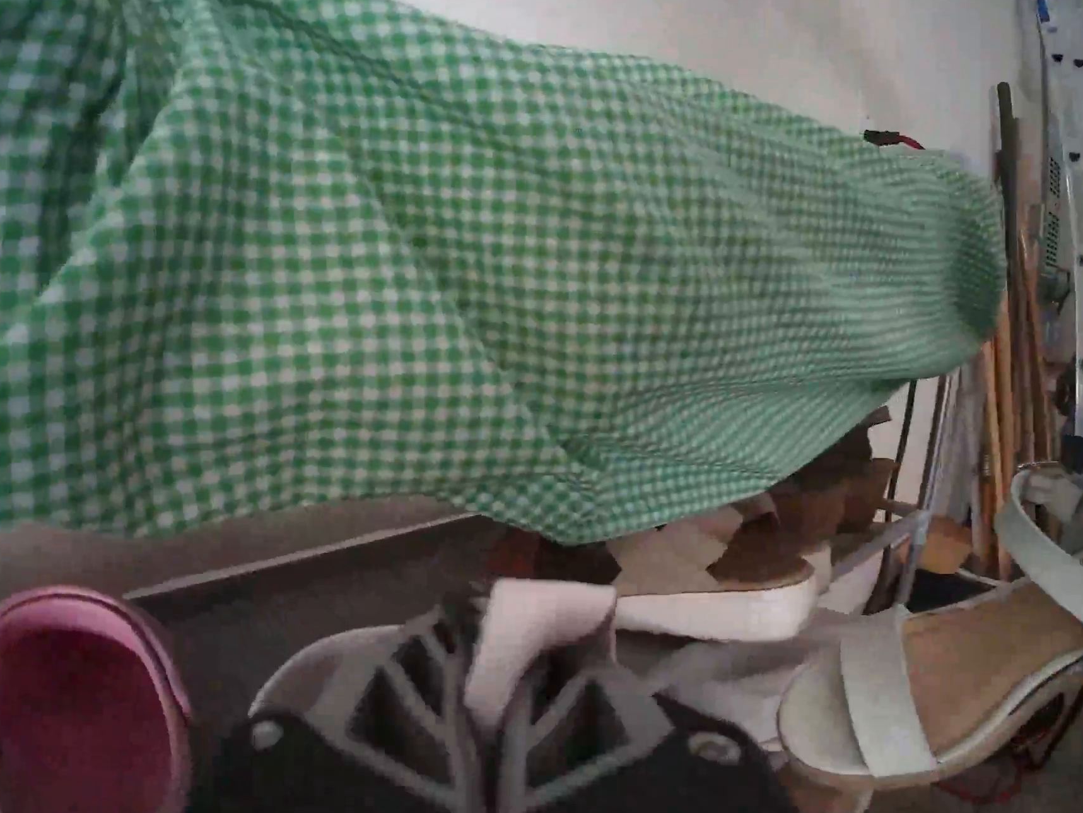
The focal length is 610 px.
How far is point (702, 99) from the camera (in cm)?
21.0
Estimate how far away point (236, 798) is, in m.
0.067
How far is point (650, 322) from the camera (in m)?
0.195
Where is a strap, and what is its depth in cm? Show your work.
Position in the image: (885, 719)
Endpoints: (847, 701), (911, 689)
Apparent size = √((911 − 847)² + (701 − 689)²) = 65 px
True size ≈ 3.2 cm
Depth = focal length × true size / apparent size = 610 × 3.2 / 65 = 30.0 cm
